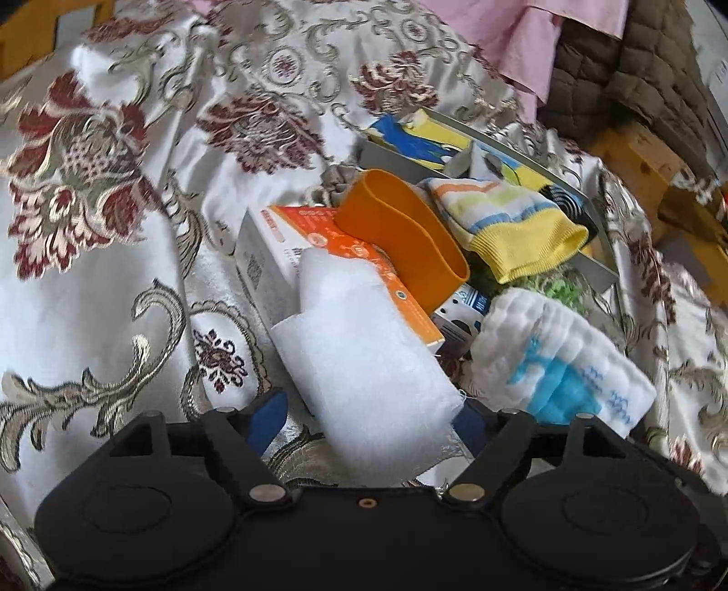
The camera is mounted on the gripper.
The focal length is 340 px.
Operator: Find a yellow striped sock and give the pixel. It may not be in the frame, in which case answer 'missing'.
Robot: column 514, row 228
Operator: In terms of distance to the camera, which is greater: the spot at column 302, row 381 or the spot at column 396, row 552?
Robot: the spot at column 302, row 381
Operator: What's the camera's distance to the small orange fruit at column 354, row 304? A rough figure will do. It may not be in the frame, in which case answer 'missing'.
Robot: missing
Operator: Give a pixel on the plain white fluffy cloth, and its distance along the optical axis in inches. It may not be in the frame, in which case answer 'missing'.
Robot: column 364, row 355, 5 in
